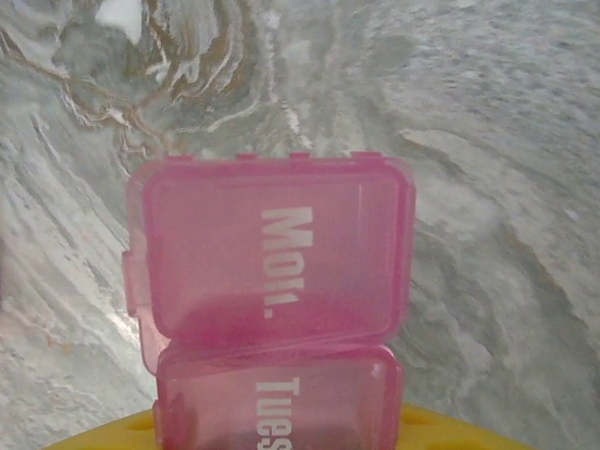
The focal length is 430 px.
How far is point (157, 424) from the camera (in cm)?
6.9
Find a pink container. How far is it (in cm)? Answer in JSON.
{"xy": [285, 419], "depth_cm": 6.6}
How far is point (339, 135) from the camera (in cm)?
13.3
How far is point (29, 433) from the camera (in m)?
0.172
